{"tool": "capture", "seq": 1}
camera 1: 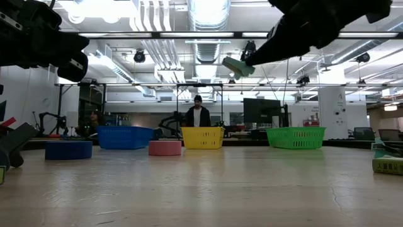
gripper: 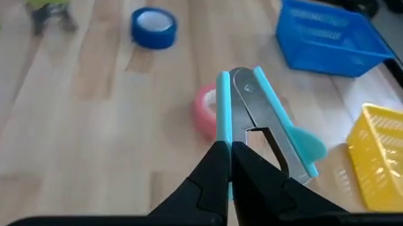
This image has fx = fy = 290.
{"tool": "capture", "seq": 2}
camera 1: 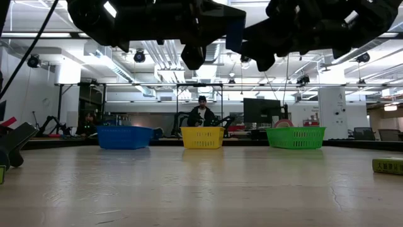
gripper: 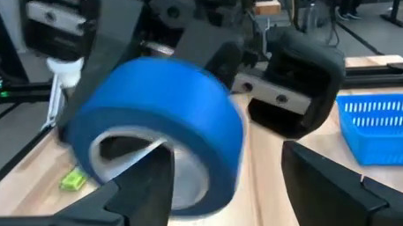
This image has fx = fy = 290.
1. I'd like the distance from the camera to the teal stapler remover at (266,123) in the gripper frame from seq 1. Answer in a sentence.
It's 0.124 m away.
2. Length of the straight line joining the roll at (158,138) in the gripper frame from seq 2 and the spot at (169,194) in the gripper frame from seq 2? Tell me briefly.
Looks like 0.021 m.
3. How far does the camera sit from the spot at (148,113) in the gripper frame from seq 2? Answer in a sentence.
It's roughly 0.079 m from the lens.
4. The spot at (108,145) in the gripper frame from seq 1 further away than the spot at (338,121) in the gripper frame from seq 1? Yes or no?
no
